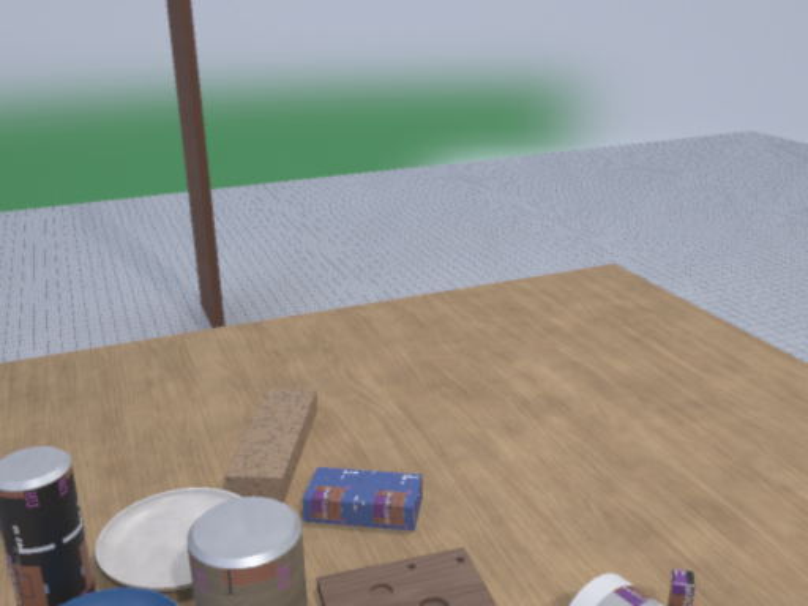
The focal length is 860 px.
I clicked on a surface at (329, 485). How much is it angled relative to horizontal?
0°.
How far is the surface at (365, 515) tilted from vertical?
0°.
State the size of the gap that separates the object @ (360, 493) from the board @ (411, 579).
1.8 in.
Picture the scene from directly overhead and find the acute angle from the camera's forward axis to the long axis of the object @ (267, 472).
5°.
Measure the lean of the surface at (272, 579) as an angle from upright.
0°.
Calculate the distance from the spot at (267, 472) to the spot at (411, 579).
7.1 in.
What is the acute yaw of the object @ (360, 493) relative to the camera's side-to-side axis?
9°.
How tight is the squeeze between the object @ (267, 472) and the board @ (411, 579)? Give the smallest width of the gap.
4.8 in.
